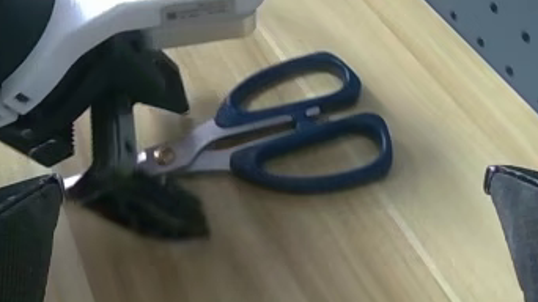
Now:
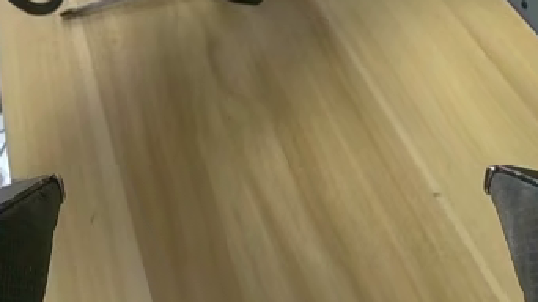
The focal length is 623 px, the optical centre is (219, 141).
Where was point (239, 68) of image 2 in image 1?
hidden
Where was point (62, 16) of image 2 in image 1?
out of view
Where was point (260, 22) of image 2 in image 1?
hidden
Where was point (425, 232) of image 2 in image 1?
[351, 204]
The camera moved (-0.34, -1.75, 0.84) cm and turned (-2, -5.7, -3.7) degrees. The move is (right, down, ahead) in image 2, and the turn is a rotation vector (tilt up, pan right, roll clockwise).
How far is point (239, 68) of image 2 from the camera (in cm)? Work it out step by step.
In image 1: hidden, so can't triangulate
Depth ≈ 37.6 cm
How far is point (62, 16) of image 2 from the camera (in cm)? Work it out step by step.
In image 1: out of view, so can't triangulate
Depth ≈ 41.6 cm
